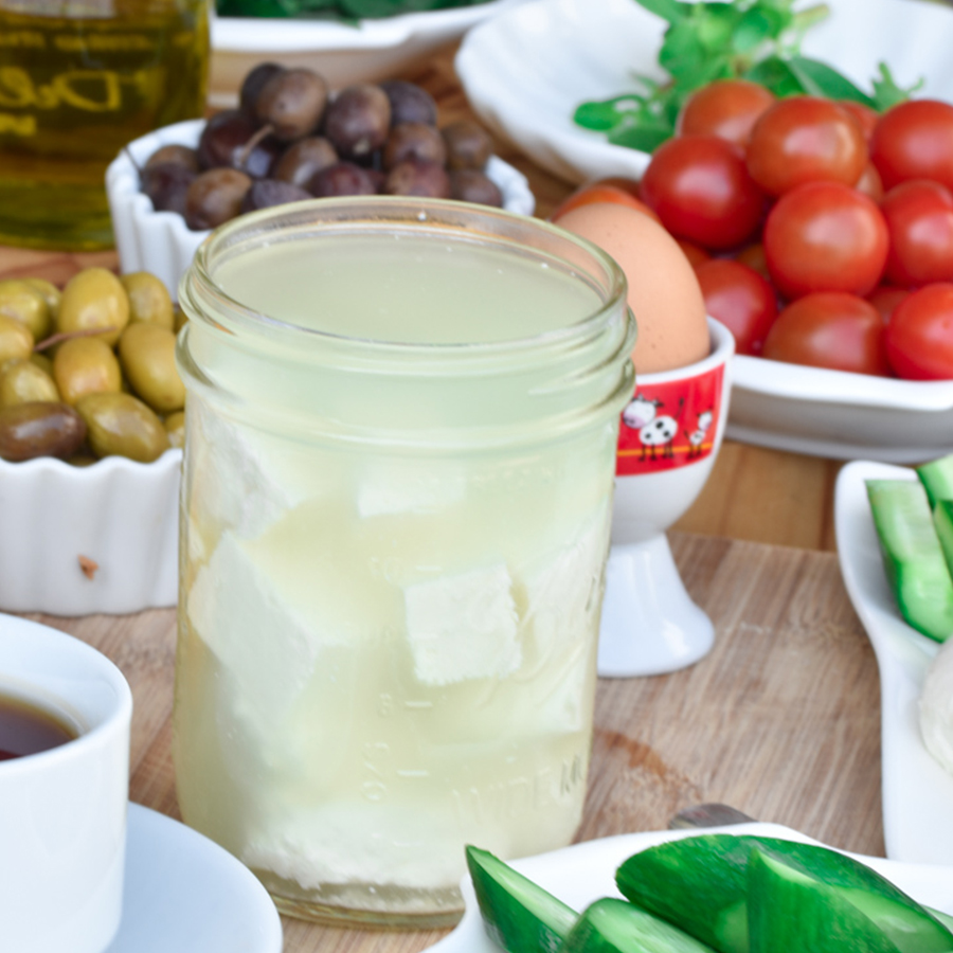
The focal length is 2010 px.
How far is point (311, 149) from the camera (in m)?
0.610
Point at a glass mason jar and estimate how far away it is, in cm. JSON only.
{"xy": [391, 546], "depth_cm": 36.6}
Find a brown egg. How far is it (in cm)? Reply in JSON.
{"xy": [650, 284], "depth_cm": 45.9}
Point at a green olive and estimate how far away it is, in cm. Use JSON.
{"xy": [122, 427], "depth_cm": 48.9}
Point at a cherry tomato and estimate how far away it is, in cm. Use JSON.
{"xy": [829, 334], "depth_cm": 59.6}
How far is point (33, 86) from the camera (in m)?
0.625
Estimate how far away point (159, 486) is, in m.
0.478
